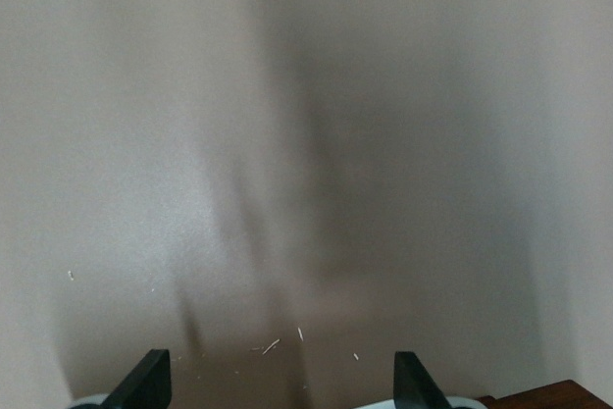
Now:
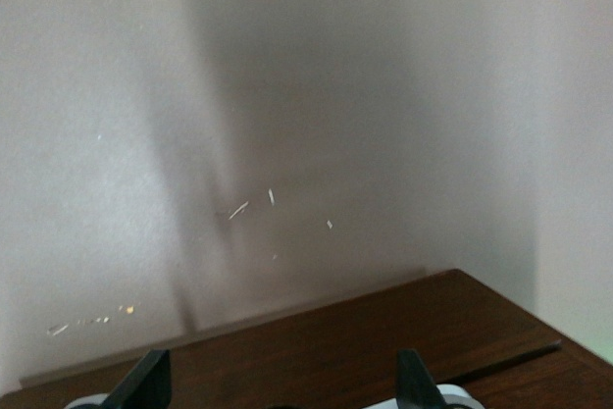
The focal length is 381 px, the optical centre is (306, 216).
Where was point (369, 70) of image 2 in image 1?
[388, 217]
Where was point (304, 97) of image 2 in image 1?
[328, 245]
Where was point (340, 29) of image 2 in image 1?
[360, 185]
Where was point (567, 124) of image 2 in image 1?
[600, 250]
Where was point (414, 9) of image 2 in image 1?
[429, 161]
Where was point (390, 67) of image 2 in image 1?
[409, 212]
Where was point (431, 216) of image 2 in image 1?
[458, 345]
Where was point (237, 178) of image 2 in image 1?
[269, 319]
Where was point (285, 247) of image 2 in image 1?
[315, 378]
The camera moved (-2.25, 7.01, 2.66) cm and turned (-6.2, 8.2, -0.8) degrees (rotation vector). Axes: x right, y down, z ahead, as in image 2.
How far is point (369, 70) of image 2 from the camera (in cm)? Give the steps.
Same point in image 1: (388, 217)
Lens distortion: small
Without the rotation = (388, 217) rotated by (6.2, -8.2, 0.8) degrees = (333, 177)
Parallax in y = 177 - 70 = 107 px
Pixels from centre = 177 - 216 = -39 px
Depth = (focal length * move down - pixels from centre * move ahead) / parallax = (381 * 7.01 - (-39) * 2.66) / 107 = (2670.81 - (-103.74)) / 107 = 2774.55 / 107 = 25.9 cm
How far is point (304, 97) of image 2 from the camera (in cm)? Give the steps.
Same point in image 1: (328, 245)
Lens distortion: small
Without the rotation = (328, 245) rotated by (6.2, -8.2, 0.8) degrees = (273, 204)
Parallax in y = 204 - 97 = 107 px
Pixels from centre = 204 - 216 = -12 px
Depth = (focal length * move down - pixels from centre * move ahead) / parallax = (381 * 7.01 - (-12) * 2.66) / 107 = (2670.81 - (-31.92)) / 107 = 2702.73 / 107 = 25.3 cm
